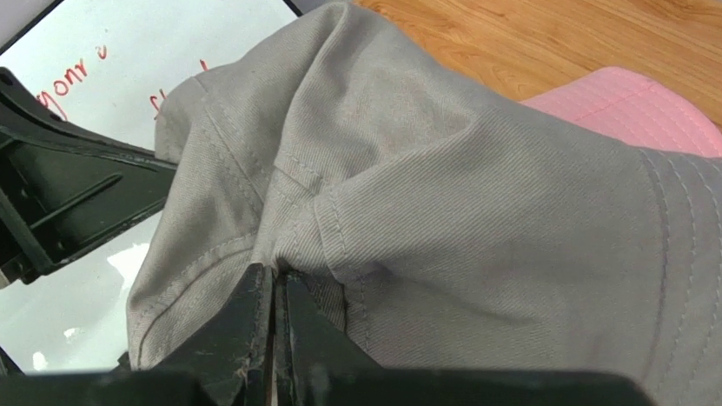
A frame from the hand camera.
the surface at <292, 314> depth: 4 in
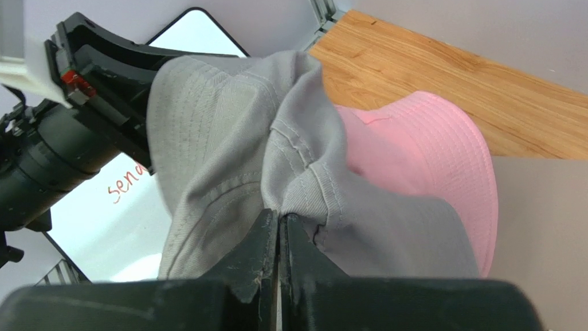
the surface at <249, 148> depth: 7 in
